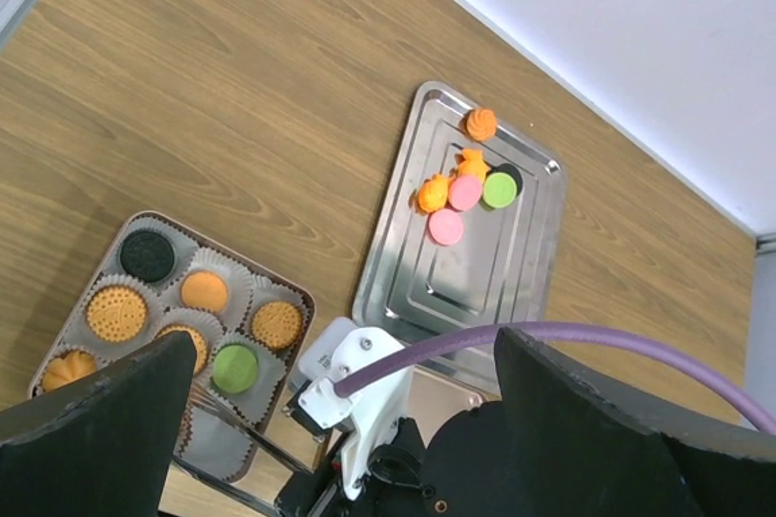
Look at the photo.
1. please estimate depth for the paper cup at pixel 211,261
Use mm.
approx. 494 mm
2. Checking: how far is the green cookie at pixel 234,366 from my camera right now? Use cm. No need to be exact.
approx. 49 cm
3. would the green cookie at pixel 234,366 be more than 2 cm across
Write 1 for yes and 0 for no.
1
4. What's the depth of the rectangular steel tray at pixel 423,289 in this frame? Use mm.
approx. 613 mm
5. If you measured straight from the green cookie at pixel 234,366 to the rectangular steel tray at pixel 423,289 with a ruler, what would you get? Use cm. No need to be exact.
approx. 24 cm
